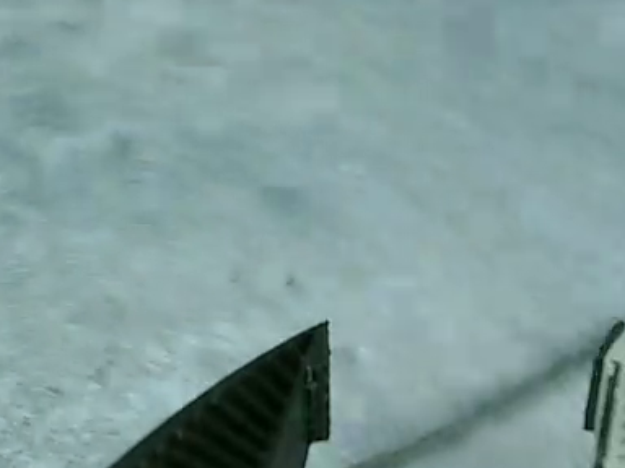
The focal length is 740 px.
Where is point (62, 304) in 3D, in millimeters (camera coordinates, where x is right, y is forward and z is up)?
(-67, 205, -19)

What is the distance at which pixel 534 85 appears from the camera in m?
0.17

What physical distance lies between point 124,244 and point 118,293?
15 mm

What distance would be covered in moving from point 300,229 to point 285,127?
2.7 cm

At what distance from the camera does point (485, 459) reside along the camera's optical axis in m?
0.22

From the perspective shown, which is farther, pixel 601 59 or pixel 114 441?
pixel 114 441

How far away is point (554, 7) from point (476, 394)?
106 millimetres

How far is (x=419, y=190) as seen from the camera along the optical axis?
185 millimetres

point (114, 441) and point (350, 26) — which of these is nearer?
point (350, 26)

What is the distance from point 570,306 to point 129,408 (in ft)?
0.41

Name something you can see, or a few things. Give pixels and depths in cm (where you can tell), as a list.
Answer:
- black cable [497,410]
- grey carpet [170,93]: 17.8 cm

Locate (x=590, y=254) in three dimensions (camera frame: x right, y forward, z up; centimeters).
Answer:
(7.2, 18.8, -0.5)

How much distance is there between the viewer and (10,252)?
0.20 m

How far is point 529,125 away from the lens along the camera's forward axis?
0.18m

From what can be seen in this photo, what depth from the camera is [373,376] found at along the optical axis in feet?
0.68

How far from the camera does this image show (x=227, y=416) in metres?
0.11

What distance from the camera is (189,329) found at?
205mm
